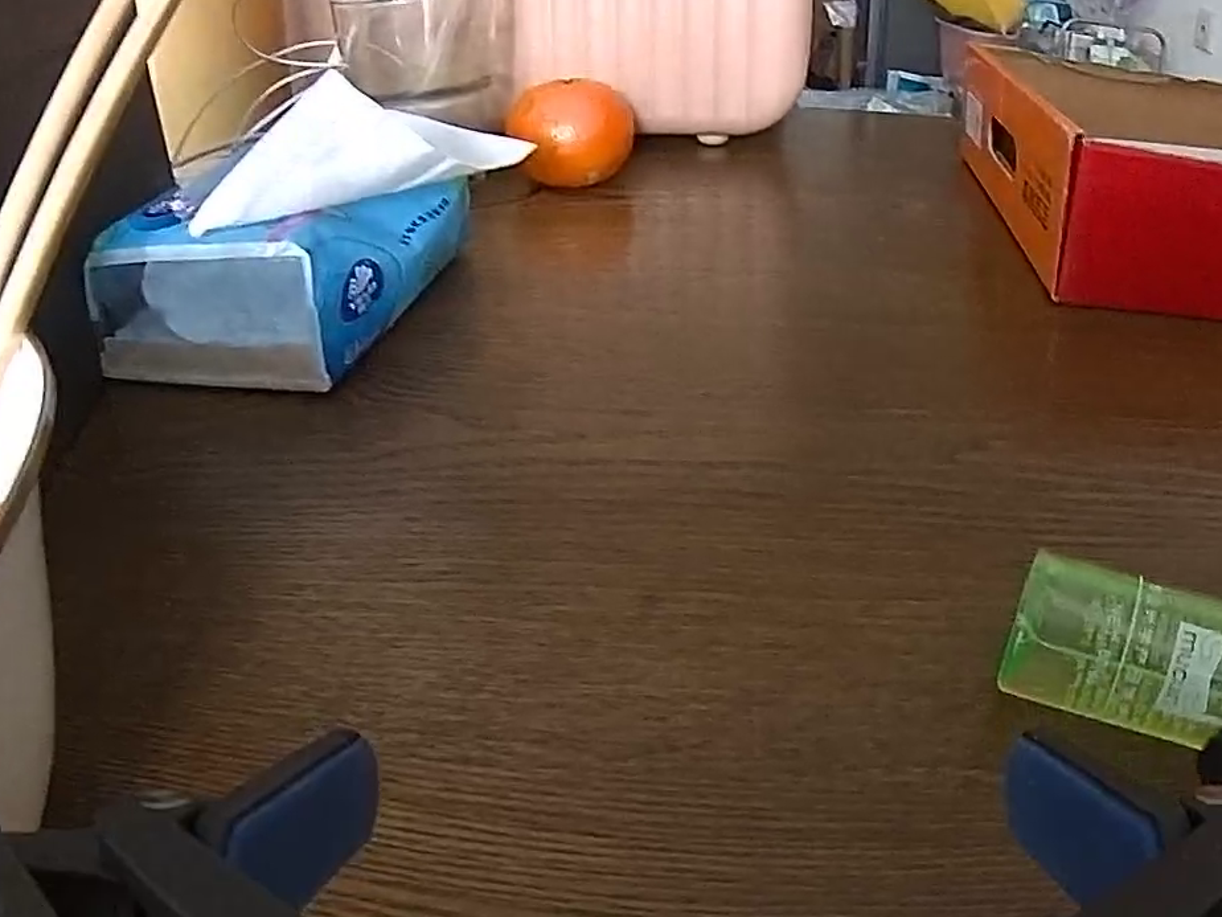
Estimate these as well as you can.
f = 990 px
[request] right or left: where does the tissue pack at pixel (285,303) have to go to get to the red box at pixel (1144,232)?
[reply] Right.
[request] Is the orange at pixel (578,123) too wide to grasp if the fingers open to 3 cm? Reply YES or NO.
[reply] YES.
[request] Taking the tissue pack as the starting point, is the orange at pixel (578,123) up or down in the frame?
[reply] Up.
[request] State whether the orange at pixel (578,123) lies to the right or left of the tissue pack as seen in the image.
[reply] Right.
